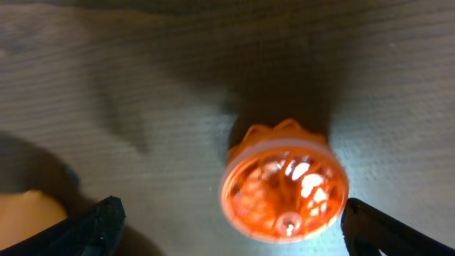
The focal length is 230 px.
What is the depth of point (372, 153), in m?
0.11
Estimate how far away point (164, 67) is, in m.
0.10
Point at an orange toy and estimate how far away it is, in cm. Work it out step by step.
Location: (285, 188)
Endpoints: (220, 192), (343, 171)
Apparent size = √((343 − 220)² + (192 − 171)²) = 125 px
Real size ≈ 4.7 cm
Distance from the camera = focal length × real size ÷ apparent size = 230 × 4.7 ÷ 125 = 8.6 cm
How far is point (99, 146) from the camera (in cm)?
11.8
